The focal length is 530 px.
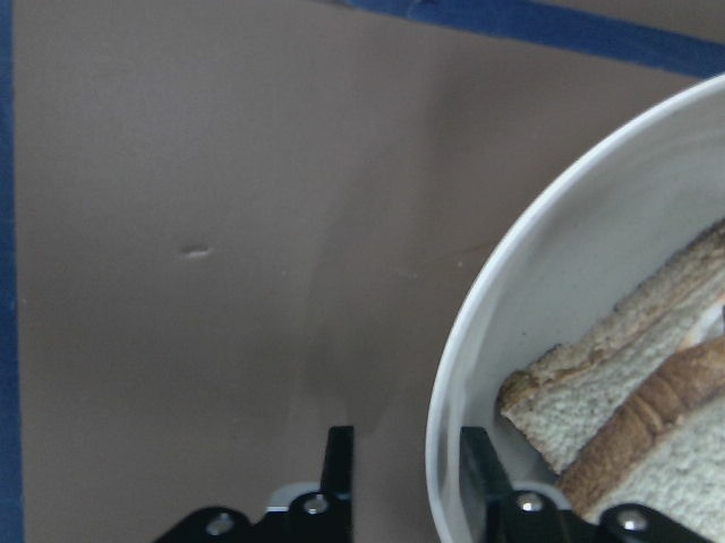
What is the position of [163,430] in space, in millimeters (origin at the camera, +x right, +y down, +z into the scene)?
(-61, 48, 159)

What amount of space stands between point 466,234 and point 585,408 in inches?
2.43

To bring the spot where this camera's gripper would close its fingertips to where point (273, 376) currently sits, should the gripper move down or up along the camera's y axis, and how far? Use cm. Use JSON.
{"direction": "up", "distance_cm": 2.6}

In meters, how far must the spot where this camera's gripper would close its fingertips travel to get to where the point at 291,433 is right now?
0.037

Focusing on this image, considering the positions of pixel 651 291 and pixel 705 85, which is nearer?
pixel 705 85

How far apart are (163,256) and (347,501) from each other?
80mm

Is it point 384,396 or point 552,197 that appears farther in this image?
point 384,396

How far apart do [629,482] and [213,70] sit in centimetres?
15.4

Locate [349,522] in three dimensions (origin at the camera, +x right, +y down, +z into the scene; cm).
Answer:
(-0.3, 5.3, 11.3)

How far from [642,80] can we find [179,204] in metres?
0.131

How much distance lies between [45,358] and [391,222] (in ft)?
0.343

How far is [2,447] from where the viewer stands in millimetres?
154

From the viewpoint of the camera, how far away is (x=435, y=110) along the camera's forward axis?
0.140m

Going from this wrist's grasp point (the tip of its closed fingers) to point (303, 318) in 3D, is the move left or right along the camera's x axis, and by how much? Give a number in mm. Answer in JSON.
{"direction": "left", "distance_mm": 31}

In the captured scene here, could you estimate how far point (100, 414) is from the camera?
6.11 inches

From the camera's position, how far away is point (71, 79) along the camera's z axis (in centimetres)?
12.7

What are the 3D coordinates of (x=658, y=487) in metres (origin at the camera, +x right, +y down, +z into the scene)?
(0.080, 0.058, 0.143)

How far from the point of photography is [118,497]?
0.540 ft

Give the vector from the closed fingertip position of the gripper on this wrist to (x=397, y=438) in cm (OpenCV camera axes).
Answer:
(-0.2, -0.4, 1.1)

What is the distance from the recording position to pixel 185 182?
0.452ft

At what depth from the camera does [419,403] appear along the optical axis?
169mm

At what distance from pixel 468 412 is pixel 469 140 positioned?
3.14 inches

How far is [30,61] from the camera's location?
124 millimetres

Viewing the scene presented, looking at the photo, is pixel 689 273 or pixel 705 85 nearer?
pixel 705 85

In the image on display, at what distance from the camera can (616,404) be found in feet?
0.507
